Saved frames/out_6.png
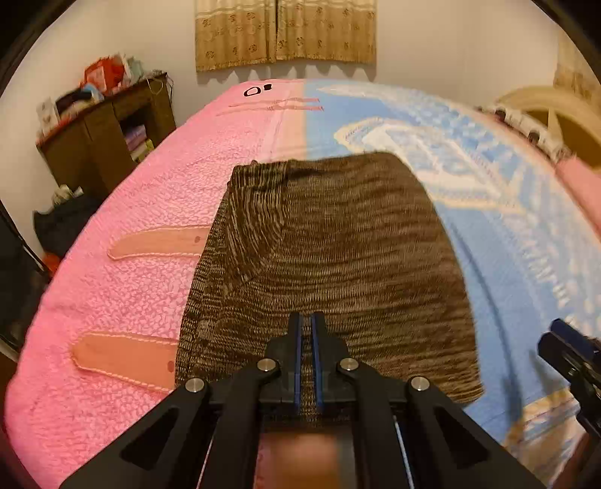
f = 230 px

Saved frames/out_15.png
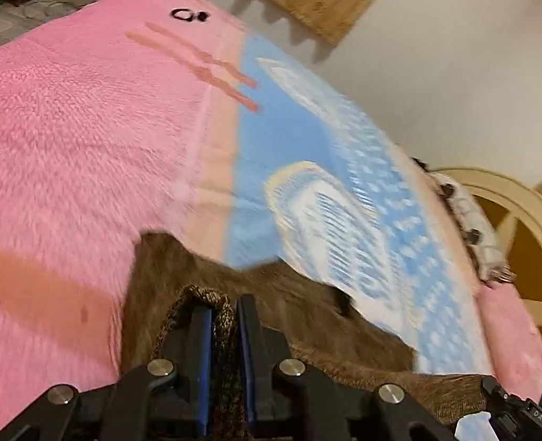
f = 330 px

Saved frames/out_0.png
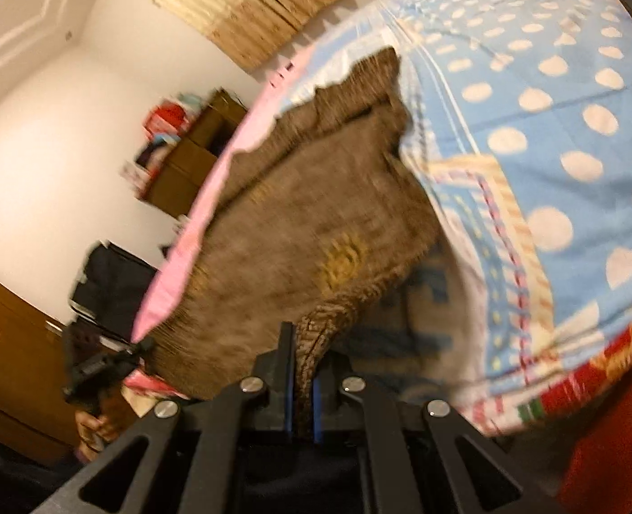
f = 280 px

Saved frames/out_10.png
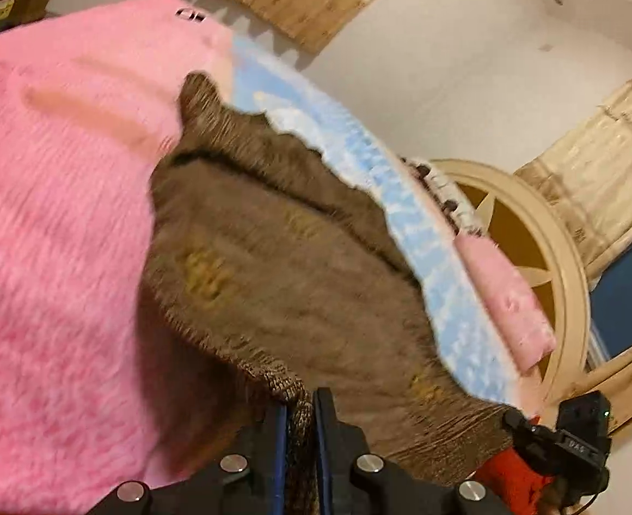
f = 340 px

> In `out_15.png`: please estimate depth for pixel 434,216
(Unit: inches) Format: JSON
{"estimate_in": 40.5}
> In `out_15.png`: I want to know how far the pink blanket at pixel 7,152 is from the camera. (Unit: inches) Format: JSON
{"estimate_in": 7.2}
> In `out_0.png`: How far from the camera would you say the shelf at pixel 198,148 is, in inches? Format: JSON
{"estimate_in": 67.9}
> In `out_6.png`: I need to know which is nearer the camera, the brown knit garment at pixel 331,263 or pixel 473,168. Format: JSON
{"estimate": "brown knit garment at pixel 331,263"}
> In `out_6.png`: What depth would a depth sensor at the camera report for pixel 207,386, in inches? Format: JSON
{"estimate_in": 2.5}
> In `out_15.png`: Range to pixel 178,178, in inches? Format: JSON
{"estimate_in": 11.8}
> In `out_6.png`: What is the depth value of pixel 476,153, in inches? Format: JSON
{"estimate_in": 14.0}
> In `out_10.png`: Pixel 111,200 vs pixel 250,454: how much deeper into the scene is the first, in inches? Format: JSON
{"estimate_in": 4.2}
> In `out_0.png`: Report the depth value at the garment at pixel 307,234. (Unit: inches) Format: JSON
{"estimate_in": 9.0}
